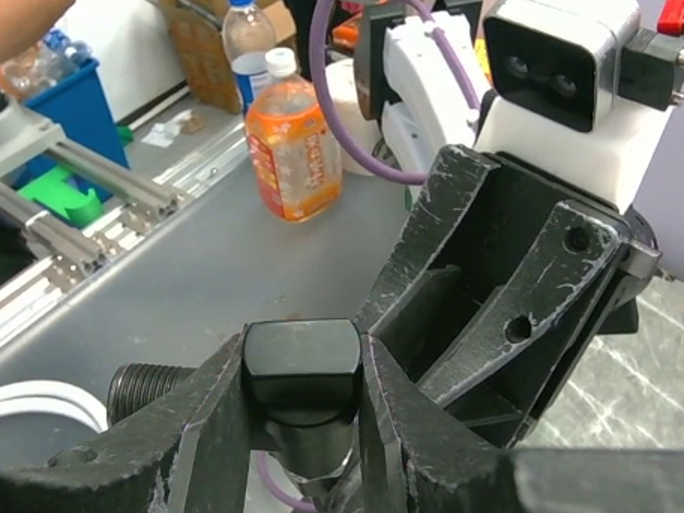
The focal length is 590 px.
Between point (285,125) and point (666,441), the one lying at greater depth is point (285,125).
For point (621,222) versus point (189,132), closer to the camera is point (621,222).
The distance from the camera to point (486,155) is 22 cm.
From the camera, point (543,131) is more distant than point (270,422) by 8 cm.
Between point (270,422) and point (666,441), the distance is 50 cm.
